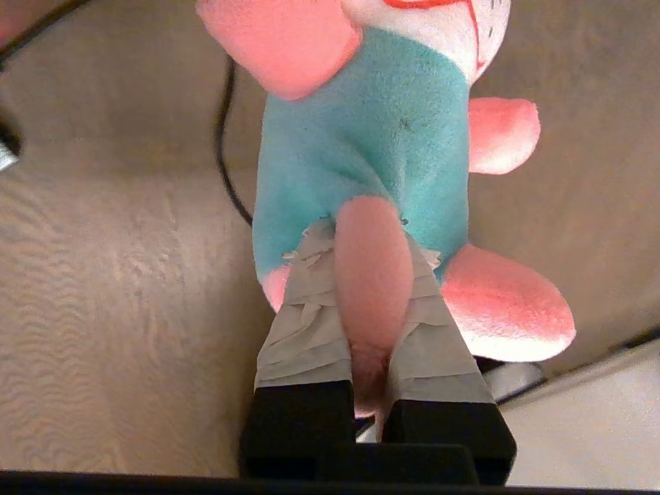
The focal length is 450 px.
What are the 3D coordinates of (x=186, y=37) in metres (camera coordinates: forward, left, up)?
(0.497, 0.161, 0.235)

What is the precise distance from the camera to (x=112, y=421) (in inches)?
27.52

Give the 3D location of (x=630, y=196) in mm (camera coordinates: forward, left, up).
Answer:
(1086, -710, 119)

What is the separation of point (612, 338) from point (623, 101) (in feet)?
2.358

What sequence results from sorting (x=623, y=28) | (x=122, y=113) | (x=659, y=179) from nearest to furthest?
(x=122, y=113)
(x=623, y=28)
(x=659, y=179)

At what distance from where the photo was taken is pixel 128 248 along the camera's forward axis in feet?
1.895

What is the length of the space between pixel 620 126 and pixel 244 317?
2.812 ft

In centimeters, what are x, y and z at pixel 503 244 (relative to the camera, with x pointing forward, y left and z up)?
(93.9, -35.6, 0.6)

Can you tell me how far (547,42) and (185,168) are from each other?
62.4cm

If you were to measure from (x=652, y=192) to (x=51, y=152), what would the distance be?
1271 mm

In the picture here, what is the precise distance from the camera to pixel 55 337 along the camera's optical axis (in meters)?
0.589

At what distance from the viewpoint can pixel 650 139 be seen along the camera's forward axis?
1.020 metres

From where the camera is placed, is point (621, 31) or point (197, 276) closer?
point (197, 276)

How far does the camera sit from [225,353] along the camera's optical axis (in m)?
0.735

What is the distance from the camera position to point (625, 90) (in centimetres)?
90.8

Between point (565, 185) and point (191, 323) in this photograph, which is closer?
point (191, 323)

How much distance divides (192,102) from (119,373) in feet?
1.371

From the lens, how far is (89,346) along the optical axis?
2.031 feet

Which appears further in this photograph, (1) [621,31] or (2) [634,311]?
(2) [634,311]

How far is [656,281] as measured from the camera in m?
1.298

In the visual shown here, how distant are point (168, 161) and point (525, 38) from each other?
59.0 centimetres

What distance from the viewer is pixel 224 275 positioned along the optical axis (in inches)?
26.04

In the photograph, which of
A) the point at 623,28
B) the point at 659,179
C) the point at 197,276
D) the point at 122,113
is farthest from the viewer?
the point at 659,179
